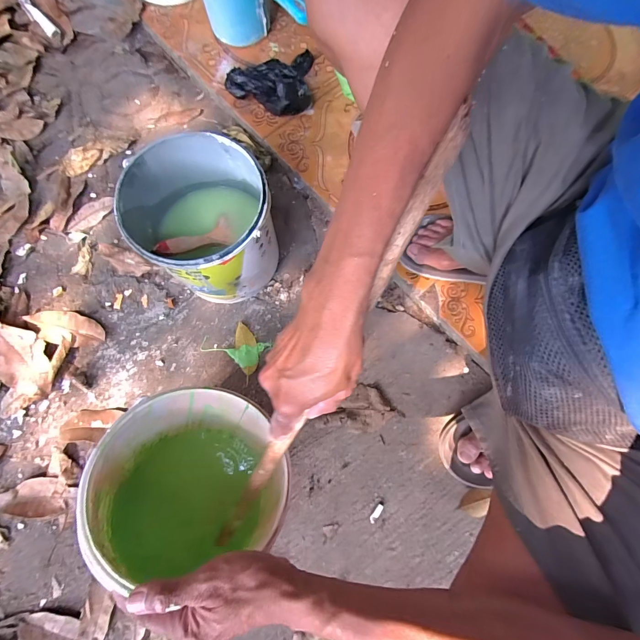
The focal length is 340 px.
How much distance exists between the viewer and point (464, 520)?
0.497 meters

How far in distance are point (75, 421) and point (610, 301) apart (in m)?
0.665

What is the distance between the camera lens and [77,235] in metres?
0.603

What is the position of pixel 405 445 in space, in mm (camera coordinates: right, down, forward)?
(132, 194, 524)

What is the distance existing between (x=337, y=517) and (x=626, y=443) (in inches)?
14.45

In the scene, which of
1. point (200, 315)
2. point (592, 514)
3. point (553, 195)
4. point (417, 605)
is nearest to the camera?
point (417, 605)

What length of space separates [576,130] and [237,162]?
0.379 m

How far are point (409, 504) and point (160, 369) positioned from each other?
440mm

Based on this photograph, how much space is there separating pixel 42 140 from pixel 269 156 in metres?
0.443

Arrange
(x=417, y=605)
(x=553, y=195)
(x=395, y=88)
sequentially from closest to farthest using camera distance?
1. (x=395, y=88)
2. (x=417, y=605)
3. (x=553, y=195)

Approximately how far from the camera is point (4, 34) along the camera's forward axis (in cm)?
69.2

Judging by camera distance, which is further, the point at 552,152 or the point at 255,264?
the point at 255,264

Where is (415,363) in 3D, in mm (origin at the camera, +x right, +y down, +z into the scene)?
(157, 71, 554)

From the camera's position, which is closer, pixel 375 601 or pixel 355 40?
pixel 375 601

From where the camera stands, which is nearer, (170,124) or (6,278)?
(6,278)

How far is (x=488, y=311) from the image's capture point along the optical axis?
0.350m

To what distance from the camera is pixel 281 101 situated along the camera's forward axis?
0.608m

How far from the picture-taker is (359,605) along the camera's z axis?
0.803 feet

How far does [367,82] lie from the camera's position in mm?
302

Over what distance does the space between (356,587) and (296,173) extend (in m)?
0.591

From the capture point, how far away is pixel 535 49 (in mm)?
280

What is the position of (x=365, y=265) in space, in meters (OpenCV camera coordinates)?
(0.029, -0.035, 0.215)

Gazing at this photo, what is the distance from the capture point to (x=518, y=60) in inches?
10.87
